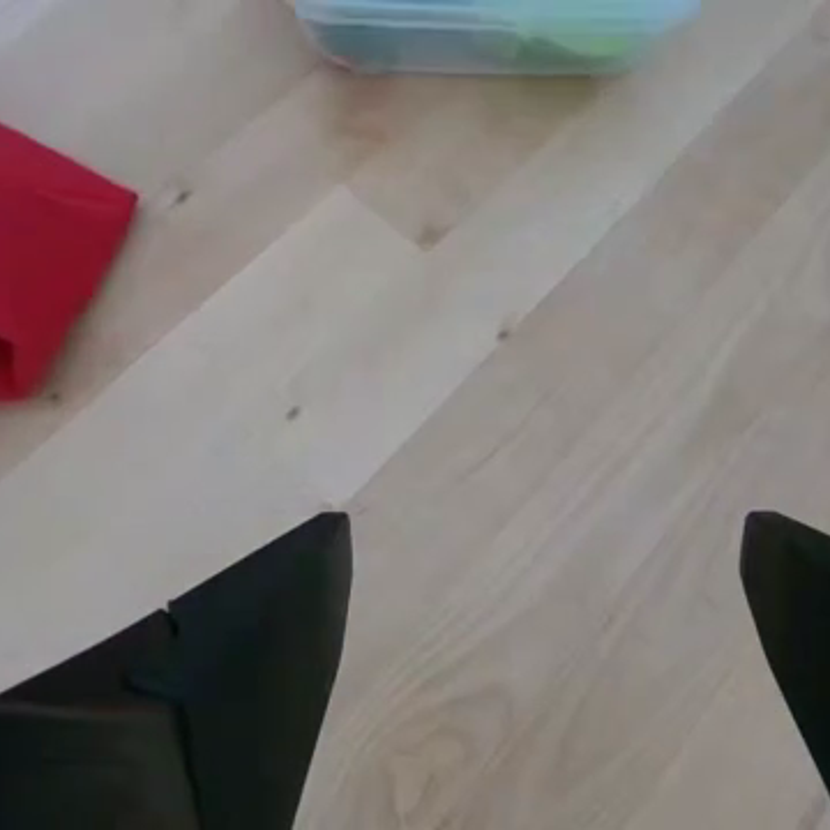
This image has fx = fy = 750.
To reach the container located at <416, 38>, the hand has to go left.
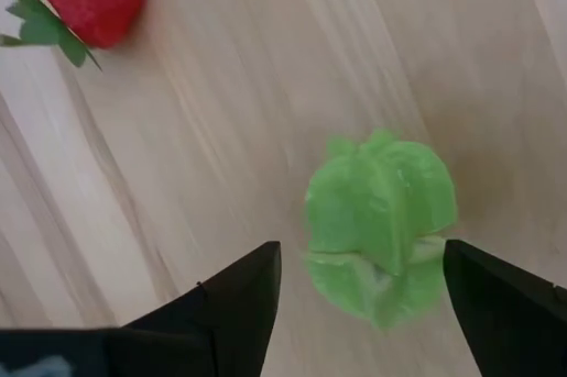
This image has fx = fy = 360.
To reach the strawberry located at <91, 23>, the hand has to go left.
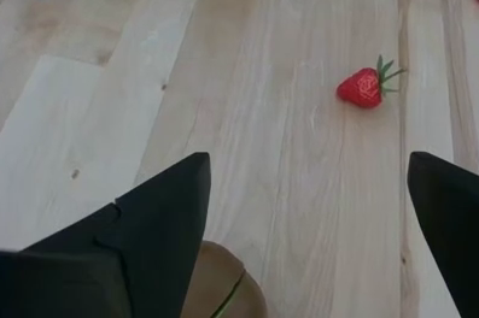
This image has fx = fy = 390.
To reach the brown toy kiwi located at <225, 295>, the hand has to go left.
